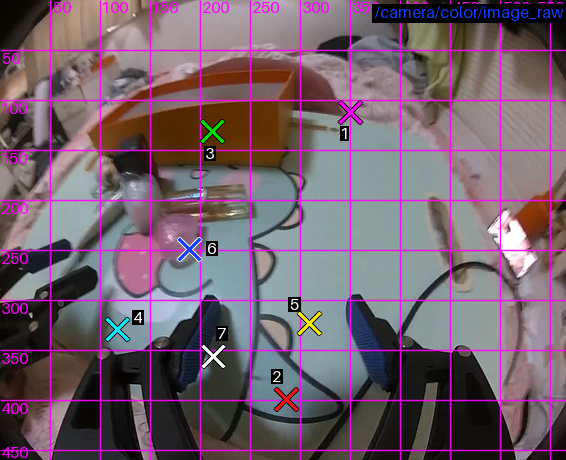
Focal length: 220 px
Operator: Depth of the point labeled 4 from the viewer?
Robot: 4.3 inches.
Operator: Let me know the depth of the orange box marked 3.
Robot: 6.5 inches.
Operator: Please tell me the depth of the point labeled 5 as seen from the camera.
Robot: 4.6 inches.
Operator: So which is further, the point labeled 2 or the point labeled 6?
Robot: The point labeled 6.
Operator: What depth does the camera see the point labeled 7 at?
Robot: 4.2 inches.
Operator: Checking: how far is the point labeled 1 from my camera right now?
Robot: 17.7 inches.
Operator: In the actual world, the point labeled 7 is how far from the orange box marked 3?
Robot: 6.8 inches.
